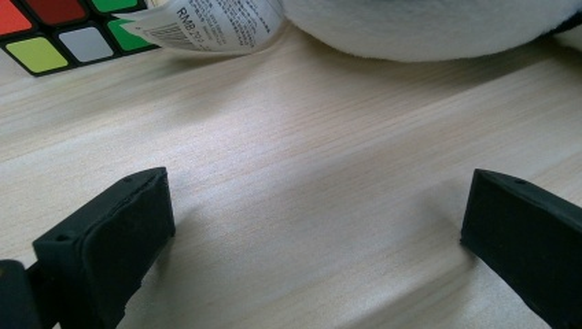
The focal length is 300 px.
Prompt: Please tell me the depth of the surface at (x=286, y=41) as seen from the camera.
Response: 5.3 inches

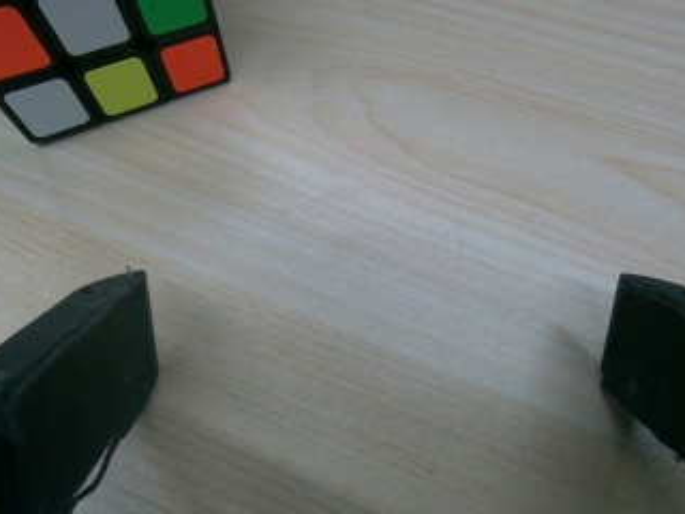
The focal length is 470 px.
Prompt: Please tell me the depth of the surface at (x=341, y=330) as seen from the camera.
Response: 4.0 inches

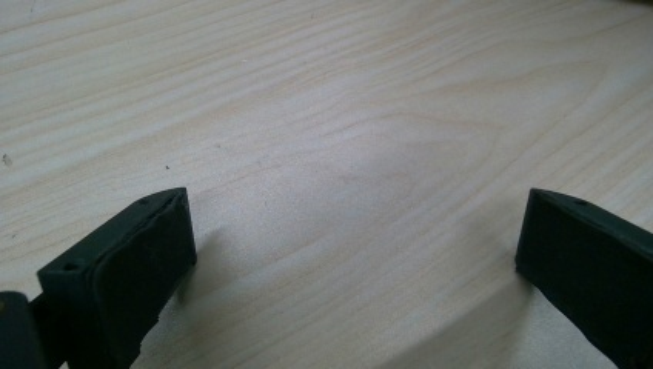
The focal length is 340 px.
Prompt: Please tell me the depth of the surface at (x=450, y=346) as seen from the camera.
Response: 3.4 inches

